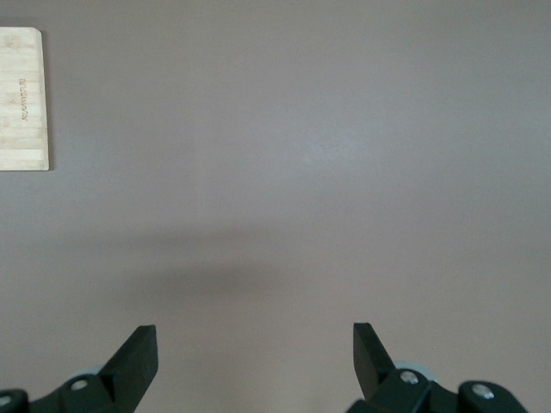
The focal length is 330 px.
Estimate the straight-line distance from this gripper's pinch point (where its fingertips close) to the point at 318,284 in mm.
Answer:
464

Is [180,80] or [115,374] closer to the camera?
[115,374]

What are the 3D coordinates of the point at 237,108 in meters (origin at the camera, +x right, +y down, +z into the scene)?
(-0.071, -0.174, 0.585)

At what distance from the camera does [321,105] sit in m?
0.586

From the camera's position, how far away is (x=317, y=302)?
61.5cm

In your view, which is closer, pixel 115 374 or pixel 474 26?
pixel 115 374

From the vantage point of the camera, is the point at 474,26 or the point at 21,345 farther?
the point at 21,345

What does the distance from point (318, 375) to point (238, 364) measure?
15.1cm

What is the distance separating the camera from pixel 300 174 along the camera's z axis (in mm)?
595

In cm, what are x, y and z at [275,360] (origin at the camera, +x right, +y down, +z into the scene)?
(-0.3, 28.8, 62.3)

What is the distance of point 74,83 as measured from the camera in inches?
22.79

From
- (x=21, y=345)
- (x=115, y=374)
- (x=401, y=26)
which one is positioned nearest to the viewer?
(x=115, y=374)

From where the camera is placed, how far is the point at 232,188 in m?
0.597

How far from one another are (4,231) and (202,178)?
0.375 m

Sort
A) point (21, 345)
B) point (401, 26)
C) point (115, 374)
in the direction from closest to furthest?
point (115, 374) < point (401, 26) < point (21, 345)

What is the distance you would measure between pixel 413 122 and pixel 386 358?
555 millimetres

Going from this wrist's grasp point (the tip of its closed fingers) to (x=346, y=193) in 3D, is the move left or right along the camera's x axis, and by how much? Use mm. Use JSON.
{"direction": "right", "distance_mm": 134}

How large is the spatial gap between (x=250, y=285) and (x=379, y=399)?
1.763ft

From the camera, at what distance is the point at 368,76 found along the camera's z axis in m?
0.582

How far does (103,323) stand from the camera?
2.016 feet

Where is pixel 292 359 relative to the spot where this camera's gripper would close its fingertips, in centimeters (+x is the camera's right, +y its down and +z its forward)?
(3.8, 22.5, 45.9)

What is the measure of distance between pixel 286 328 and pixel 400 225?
0.283 metres

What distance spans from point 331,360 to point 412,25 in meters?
0.622

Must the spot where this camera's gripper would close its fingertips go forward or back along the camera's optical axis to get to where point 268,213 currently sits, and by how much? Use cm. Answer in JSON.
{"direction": "forward", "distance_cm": 43.7}

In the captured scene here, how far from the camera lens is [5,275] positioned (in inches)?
23.85

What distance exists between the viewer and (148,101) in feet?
1.913

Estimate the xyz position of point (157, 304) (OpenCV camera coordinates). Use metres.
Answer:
(-0.222, 0.178, 0.612)
